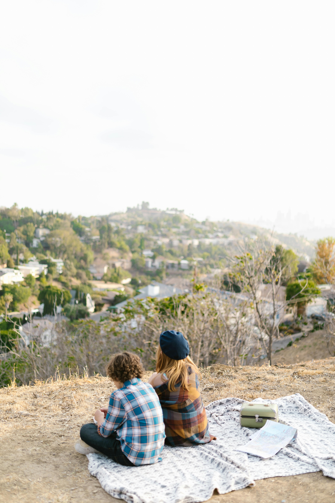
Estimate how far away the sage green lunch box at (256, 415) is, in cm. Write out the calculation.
Endpoints: (239, 415), (278, 416)
Actual span: about 34.6 cm
Span in the image = sqrt((278 - 239)^2 + (416 - 415)^2) = 39 px
Focal length: about 350 px
Distance = focal length * actual span / span in the image = 350 * 34.6 / 39 = 310.5 cm
